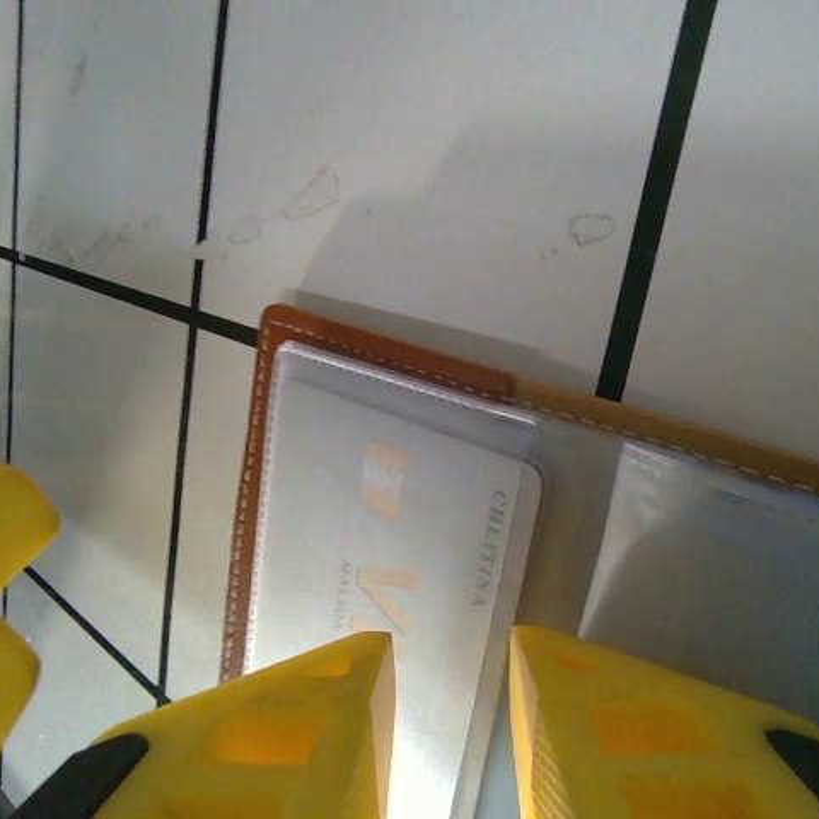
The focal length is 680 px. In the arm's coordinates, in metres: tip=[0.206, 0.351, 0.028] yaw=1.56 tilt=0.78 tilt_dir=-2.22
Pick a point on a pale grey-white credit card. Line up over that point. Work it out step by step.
Pale grey-white credit card: pixel (391, 529)
Where the gripper would land: (485, 646)
Error right in the image ≈ -0.018 m
Error up in the image ≈ 0.016 m
Image right, in the arm's axes = (cos(yaw), sin(yaw)) = (cos(1.56), sin(1.56)) = (0.011, 1.000)
Image up, in the arm's axes = (-sin(yaw), cos(yaw)) = (-1.000, 0.011)
Move = error right × image right + error up × image up = -0.018 × (0.011, 1.000) + 0.016 × (-1.000, 0.011) = (-0.016, -0.018) m
Target = tip + move = (0.206, 0.351) + (-0.016, -0.018) = (0.190, 0.333) m
Length of the move = √((-0.016)² + (-0.018)²) = 0.024 m
Already lined up (within 0.02 m)? 0.024 ≥ 0.02, so no
